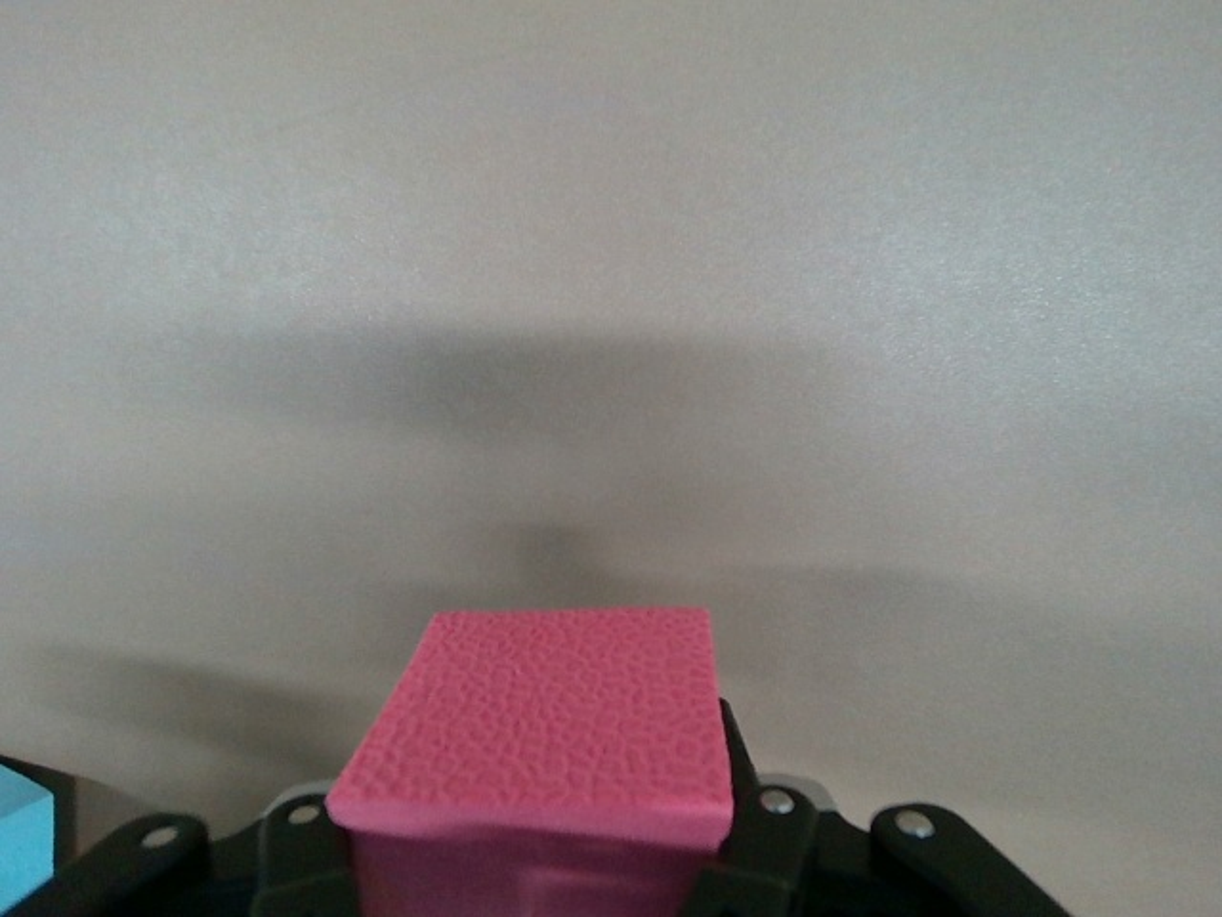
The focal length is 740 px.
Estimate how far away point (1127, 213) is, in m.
0.201
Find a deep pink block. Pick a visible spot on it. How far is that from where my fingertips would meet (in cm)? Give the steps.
Where the fingertips would meet: pixel (566, 730), depth: about 16.4 cm
Deep pink block: pixel (541, 768), depth: about 10.9 cm
Ahead = object depth - fingertip depth = 10.9 - 16.4 = -5.5 cm
Right of the fingertips: about 0.0 cm
Down from the fingertips: about -1.4 cm
Straight-line distance = sqrt(ahead^2 + right^2 + down^2) = sqrt((-5.5)^2 + 0.0^2 + (-1.4)^2) = 5.7 cm
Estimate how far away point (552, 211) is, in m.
0.231
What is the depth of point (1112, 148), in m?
0.200
